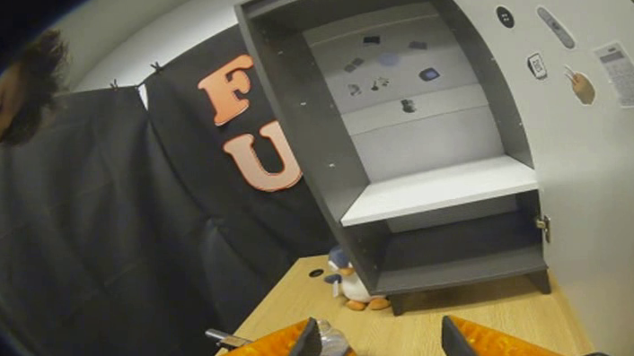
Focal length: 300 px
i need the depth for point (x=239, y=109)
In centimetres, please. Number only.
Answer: 115.2
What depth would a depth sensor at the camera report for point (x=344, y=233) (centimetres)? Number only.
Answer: 56.5
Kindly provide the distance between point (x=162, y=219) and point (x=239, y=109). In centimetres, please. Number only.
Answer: 64.8
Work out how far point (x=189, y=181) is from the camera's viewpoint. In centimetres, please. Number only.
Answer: 121.7
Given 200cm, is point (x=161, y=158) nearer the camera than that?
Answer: Yep
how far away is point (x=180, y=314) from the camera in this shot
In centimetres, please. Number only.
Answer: 121.2
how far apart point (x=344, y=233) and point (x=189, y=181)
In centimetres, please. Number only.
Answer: 92.4
